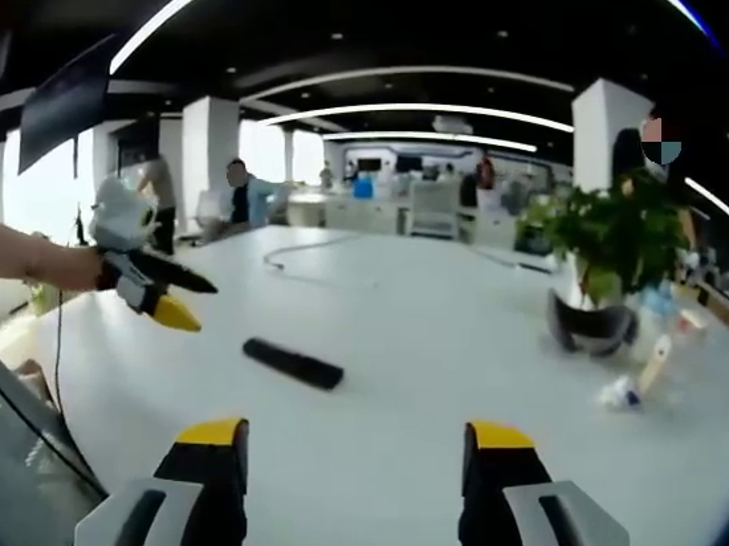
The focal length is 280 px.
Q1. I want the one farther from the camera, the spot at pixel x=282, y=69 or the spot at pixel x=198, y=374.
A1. The spot at pixel x=282, y=69.

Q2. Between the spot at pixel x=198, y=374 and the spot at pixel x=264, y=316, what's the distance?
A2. 0.18 m.

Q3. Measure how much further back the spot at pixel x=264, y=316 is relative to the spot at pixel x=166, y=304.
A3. 0.25 m.

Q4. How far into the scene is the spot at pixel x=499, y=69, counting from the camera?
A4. 2.29 m.

